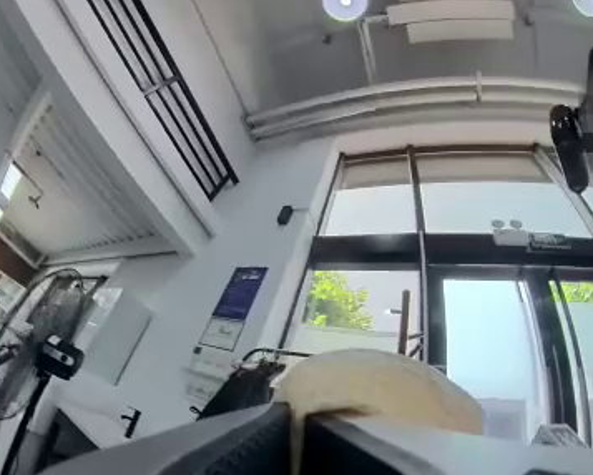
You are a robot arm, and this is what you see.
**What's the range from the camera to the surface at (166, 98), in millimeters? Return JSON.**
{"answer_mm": 2314}

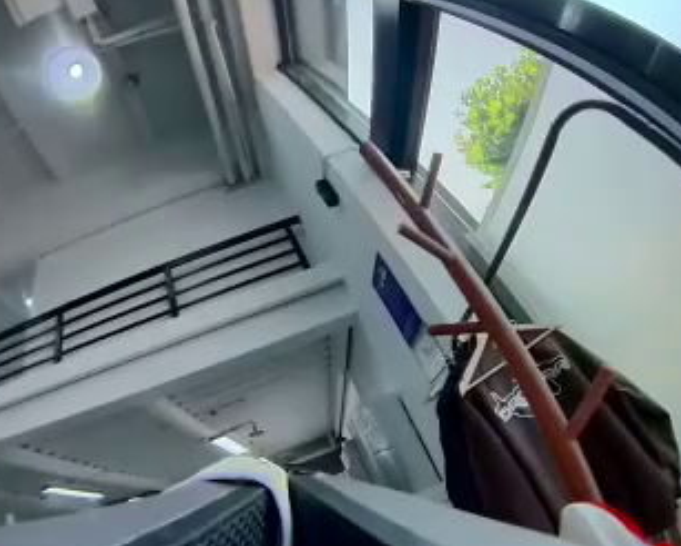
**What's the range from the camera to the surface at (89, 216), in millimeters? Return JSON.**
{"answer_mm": 3572}

